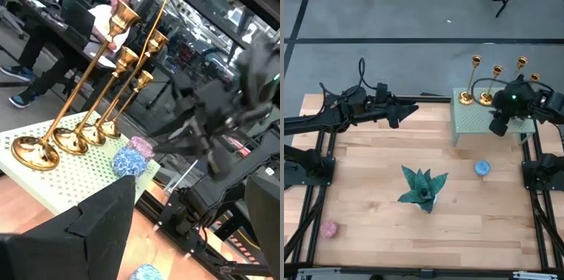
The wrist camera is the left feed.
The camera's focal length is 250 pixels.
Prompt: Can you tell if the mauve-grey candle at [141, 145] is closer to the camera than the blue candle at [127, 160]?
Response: no

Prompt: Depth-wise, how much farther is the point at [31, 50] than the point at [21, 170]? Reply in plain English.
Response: The depth offset of the point at [31, 50] relative to the point at [21, 170] is 233.3 cm.

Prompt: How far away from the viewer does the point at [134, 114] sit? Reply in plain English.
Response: The point at [134, 114] is at a depth of 381.6 cm.

